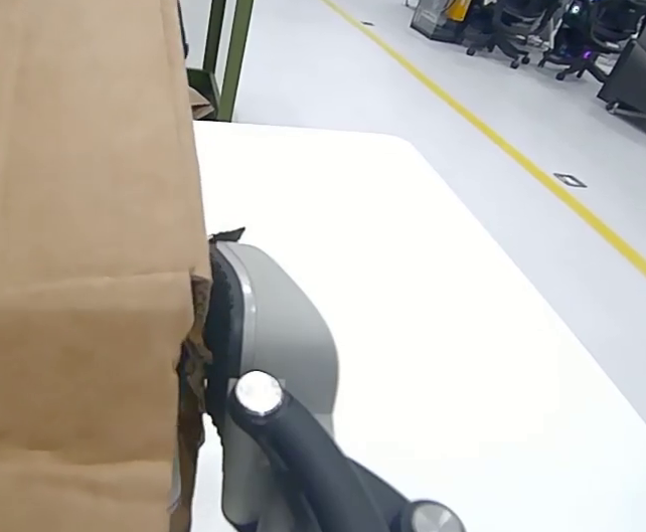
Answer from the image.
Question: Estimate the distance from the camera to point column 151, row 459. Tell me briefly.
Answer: Approximately 57 mm.

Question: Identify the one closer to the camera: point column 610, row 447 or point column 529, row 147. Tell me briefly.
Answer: Going with point column 610, row 447.

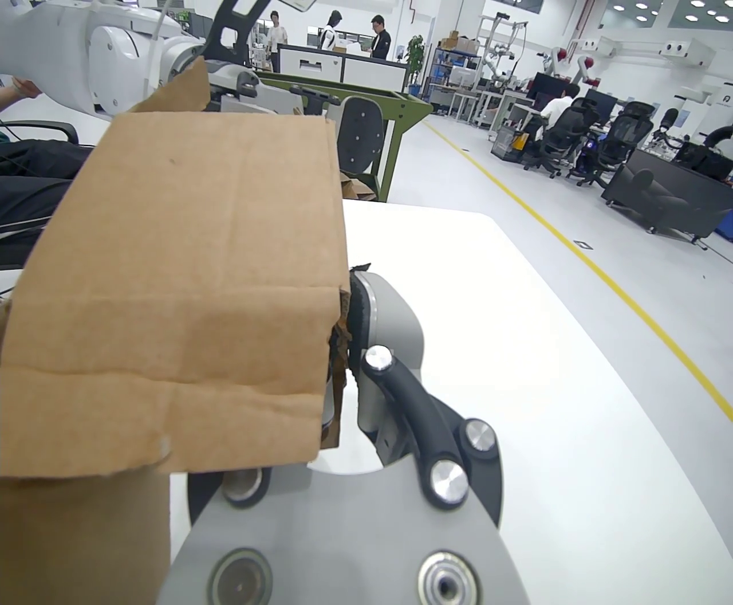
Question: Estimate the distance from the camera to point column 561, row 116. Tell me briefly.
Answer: Approximately 3045 mm.

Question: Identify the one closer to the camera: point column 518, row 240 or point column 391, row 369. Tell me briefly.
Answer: Going with point column 391, row 369.

